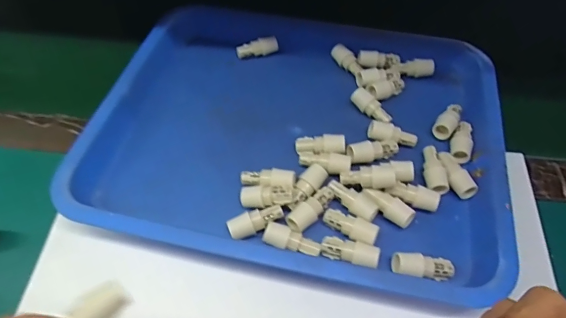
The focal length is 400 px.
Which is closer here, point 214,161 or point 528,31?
point 214,161

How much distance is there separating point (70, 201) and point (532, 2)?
0.86 m

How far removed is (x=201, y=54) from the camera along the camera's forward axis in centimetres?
52.0

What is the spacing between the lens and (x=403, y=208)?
1.264 ft

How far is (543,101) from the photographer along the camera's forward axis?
874 mm

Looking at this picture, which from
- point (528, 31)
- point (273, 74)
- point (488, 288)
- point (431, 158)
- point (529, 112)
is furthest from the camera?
point (529, 112)

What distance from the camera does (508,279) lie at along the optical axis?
32.6 cm

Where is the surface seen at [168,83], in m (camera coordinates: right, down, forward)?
(-0.139, -0.092, 0.481)

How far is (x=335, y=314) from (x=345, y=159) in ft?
0.49

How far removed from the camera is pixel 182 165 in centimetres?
45.5

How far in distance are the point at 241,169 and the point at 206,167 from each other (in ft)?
0.13

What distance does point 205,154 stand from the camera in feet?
1.52

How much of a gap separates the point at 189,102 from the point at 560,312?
0.41 m

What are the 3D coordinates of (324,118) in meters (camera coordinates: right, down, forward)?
(0.051, -0.050, 0.488)

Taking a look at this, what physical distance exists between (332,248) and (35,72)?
572 mm

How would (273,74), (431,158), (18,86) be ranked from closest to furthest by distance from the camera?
(431,158)
(273,74)
(18,86)

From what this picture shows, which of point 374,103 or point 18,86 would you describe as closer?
point 374,103

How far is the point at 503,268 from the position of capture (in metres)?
0.34

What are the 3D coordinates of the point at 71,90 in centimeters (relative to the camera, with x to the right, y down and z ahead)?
(-36.3, -11.8, 68.4)

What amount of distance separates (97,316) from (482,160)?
0.38 m

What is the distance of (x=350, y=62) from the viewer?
1.683 ft

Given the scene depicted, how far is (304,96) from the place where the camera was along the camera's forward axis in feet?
1.68
